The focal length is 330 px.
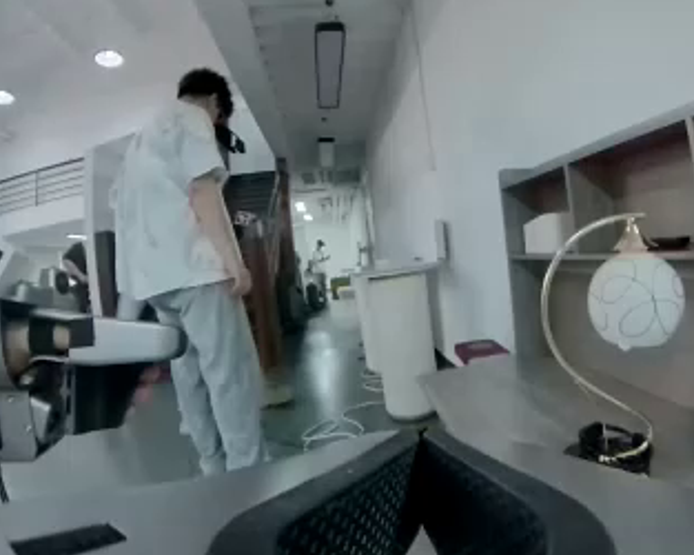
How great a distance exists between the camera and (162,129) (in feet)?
3.04

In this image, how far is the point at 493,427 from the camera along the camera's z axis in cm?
64.3

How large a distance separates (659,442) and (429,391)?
0.59 meters

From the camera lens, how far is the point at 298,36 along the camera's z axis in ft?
8.21

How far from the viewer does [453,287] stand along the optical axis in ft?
6.12

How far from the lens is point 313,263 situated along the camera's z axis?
14.607 feet

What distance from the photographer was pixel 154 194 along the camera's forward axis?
36.78 inches

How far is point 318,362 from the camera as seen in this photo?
2.88 meters

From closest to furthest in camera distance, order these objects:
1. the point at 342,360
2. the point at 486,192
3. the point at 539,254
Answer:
1. the point at 539,254
2. the point at 486,192
3. the point at 342,360

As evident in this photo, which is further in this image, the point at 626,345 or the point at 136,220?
the point at 136,220

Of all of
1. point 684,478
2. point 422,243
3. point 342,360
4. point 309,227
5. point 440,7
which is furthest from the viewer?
point 309,227

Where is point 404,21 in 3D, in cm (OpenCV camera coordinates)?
(34.7, -197.9, 216.8)

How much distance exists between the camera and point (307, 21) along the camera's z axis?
7.555 feet

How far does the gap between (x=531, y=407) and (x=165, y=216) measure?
1.08 m

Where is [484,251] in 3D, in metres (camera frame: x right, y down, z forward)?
(0.605, -0.112, 1.395)

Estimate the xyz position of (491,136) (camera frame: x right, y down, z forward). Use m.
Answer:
(0.557, -0.570, 1.181)

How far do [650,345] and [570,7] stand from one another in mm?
903

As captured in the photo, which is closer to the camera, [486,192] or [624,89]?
[624,89]

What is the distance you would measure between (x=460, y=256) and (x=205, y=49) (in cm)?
268.2

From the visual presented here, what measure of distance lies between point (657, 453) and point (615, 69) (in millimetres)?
826

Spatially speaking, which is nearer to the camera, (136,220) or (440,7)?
(136,220)

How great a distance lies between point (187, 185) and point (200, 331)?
416 millimetres

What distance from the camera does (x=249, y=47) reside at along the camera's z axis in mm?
2517
